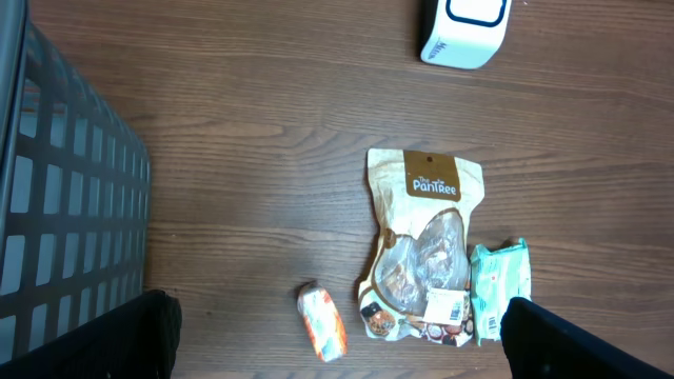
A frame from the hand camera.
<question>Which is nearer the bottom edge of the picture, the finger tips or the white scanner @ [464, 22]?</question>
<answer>The finger tips are closer to the bottom edge than the white scanner @ [464, 22].</answer>
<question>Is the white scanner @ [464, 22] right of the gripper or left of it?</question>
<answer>With respect to the fingers, the white scanner @ [464, 22] is located on the right.</answer>
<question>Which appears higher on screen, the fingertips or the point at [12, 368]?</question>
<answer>In the photo, the fingertips appear higher than the point at [12, 368].</answer>
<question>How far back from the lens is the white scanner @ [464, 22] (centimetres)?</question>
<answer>The distance between the lens and the white scanner @ [464, 22] is 39.5 cm.</answer>
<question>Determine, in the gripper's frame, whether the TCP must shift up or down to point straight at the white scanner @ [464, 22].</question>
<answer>In the gripper frame, the vertical direction toward the white scanner @ [464, 22] is up.</answer>
